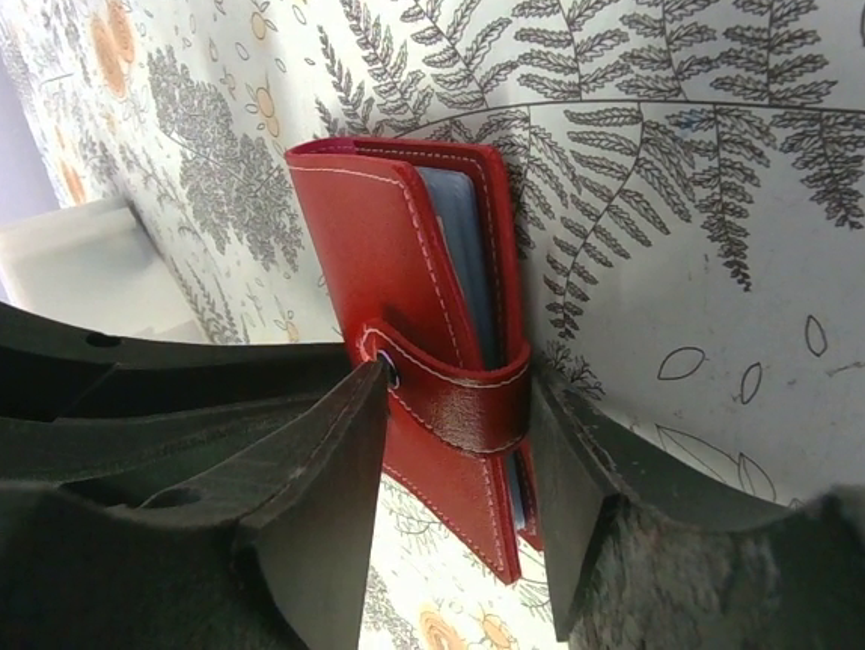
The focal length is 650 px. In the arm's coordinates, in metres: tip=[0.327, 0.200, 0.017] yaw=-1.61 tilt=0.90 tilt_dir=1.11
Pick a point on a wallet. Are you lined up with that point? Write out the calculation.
Wallet: pixel (404, 198)
Spot straight below the gripper: (457, 375)
Gap right in the picture ≈ -0.007 m
Gap up in the picture ≈ 0.044 m
Picture right, in the arm's axes = (cos(yaw), sin(yaw)) = (cos(-1.61), sin(-1.61)) = (-0.039, -0.999)
Picture up, in the arm's axes = (-sin(yaw), cos(yaw)) = (0.999, -0.039)
Move = gap right × picture right + gap up × picture up = -0.007 × (-0.039, -0.999) + 0.044 × (0.999, -0.039) = (0.044, 0.005) m
Goal = tip + move = (0.327, 0.200) + (0.044, 0.005) = (0.371, 0.205) m
Distance to move = √(0.044² + 0.005²) = 0.044 m
Lined up (within 0.02 m)? 0.044 ≥ 0.02, so no
